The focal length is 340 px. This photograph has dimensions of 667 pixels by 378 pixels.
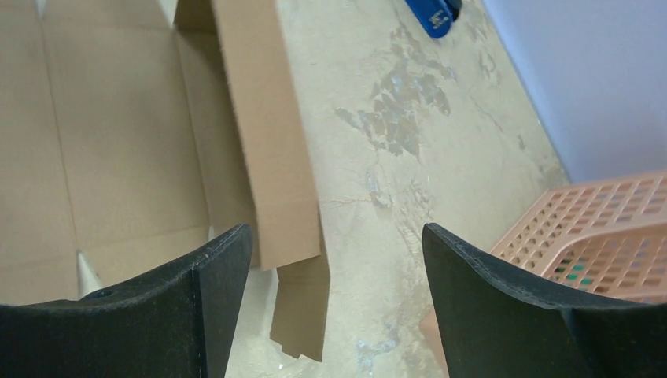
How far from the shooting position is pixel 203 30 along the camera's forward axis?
0.991 ft

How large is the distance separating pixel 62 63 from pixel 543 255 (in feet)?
1.589

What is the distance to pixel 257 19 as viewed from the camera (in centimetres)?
22.6

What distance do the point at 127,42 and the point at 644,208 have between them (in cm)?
52.7

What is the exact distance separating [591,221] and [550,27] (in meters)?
0.298

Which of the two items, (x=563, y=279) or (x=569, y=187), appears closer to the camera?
(x=563, y=279)

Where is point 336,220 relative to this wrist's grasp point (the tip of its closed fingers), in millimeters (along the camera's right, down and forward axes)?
(-2, 10, 192)

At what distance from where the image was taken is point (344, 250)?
0.341 m

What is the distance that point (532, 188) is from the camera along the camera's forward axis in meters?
0.507

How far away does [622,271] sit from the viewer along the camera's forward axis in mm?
418

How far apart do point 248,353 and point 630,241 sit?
1.674ft

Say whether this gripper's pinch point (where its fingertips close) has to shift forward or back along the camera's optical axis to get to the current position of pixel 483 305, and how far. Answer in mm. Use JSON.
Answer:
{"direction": "back", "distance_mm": 62}

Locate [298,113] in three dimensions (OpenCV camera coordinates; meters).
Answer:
(-0.028, -0.055, 0.231)

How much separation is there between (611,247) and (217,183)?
1.696ft

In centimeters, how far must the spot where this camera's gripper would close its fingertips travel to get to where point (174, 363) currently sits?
8.3

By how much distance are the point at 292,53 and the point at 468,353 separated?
0.323 metres

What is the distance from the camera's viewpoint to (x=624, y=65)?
18.05 inches

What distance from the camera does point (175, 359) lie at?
3.17 inches

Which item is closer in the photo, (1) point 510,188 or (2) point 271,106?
(2) point 271,106

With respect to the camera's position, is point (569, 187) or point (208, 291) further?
point (569, 187)

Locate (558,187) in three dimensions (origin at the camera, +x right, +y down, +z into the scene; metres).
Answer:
(0.328, -0.010, 0.508)

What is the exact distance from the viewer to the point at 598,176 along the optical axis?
0.552 m

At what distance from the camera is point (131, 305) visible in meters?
0.064

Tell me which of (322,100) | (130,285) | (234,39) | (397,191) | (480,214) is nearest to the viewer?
(130,285)

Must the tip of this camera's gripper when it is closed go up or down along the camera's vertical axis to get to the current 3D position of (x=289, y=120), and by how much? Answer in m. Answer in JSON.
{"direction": "up", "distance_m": 0.063}

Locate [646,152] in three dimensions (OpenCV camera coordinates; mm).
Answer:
(446, -62, 491)

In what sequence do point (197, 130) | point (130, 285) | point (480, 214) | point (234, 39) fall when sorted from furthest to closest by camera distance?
point (480, 214), point (197, 130), point (234, 39), point (130, 285)
